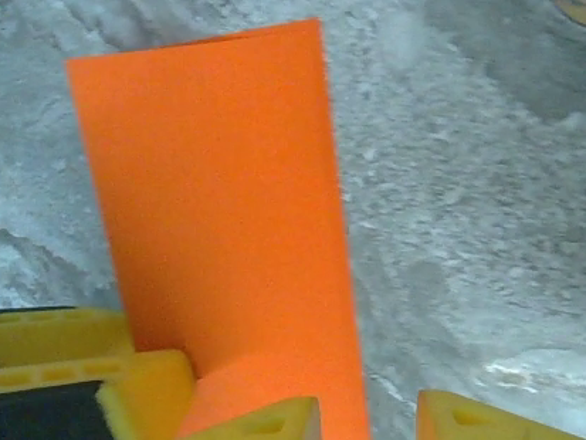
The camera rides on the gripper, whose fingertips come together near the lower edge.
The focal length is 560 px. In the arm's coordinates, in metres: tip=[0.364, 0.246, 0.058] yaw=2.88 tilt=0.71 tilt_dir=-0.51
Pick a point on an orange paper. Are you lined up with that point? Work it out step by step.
Orange paper: pixel (209, 139)
Where the gripper would land if it went straight down: (484, 329)
Gap right in the image: about -0.084 m
Gap up in the image: about 0.036 m
Image right, in the arm's axes = (cos(yaw), sin(yaw)) = (cos(2.88), sin(2.88)) = (-0.966, 0.259)
Image up, in the arm's axes = (-sin(yaw), cos(yaw)) = (-0.259, -0.966)
Move = gap right * image right + gap up * image up = -0.084 * (-0.966, 0.259) + 0.036 * (-0.259, -0.966) = (0.072, -0.057) m
Goal = tip + move = (0.364, 0.246) + (0.072, -0.057) = (0.436, 0.189) m
Length of the move = sqrt(0.072^2 + (-0.057)^2) = 0.092 m
Lined up (within 0.02 m)? 0.092 >= 0.02, so no
